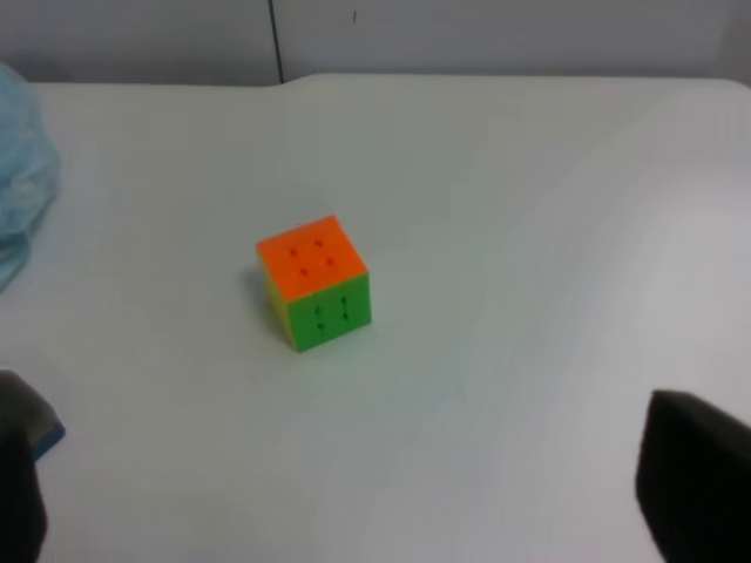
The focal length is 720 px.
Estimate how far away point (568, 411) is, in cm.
42.7
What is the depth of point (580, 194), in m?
0.54
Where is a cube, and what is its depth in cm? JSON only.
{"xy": [317, 280], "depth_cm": 43.0}
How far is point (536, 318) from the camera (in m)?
0.47
